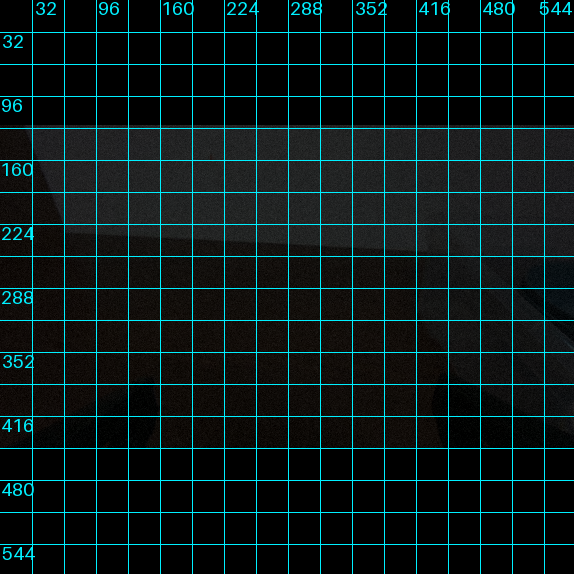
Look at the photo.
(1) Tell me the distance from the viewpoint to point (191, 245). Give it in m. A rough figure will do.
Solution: 0.61 meters.
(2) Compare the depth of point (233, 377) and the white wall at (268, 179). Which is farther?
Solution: The white wall at (268, 179).
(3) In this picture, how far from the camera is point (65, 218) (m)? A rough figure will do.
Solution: 0.63 meters.
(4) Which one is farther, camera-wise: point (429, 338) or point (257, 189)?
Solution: Point (257, 189).
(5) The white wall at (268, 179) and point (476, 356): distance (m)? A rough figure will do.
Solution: 0.45 meters.
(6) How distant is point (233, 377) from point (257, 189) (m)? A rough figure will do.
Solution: 0.39 meters.
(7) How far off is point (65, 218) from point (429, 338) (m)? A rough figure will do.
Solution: 0.75 meters.
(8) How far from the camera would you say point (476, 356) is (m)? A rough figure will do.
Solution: 0.28 meters.
